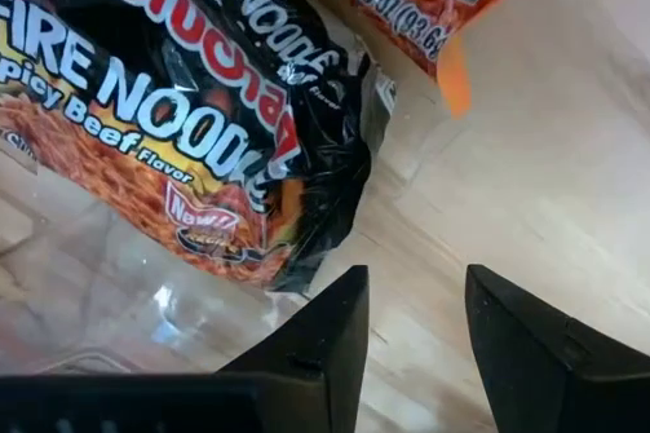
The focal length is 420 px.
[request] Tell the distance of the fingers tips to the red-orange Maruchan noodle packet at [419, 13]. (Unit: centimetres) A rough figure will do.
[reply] 6
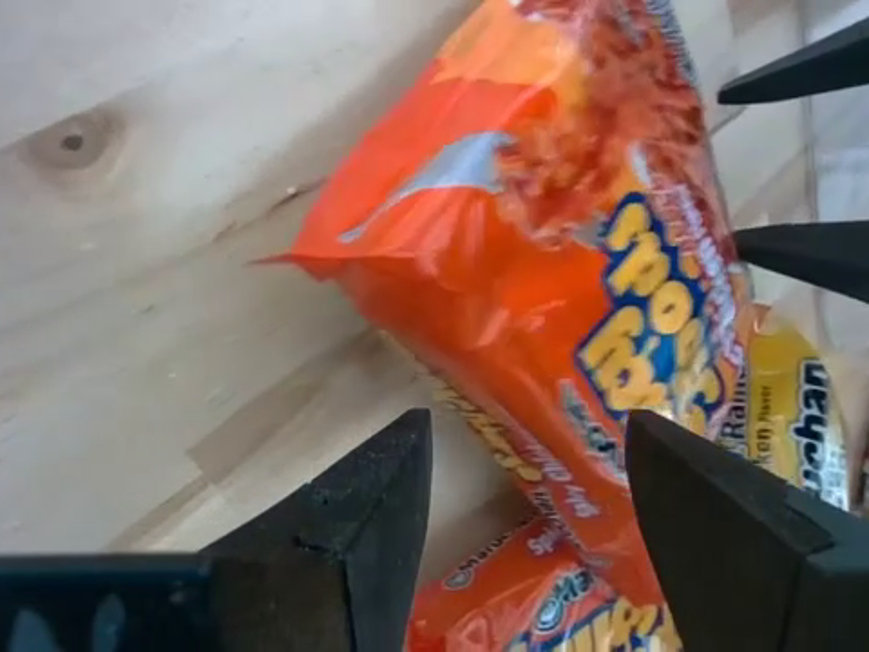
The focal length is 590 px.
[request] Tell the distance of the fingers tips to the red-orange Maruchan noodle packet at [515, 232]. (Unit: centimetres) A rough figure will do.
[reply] 4
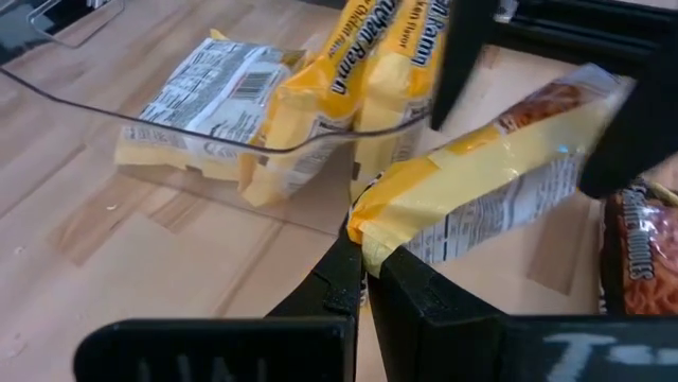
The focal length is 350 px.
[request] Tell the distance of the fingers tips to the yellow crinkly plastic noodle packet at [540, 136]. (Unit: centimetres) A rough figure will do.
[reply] 6
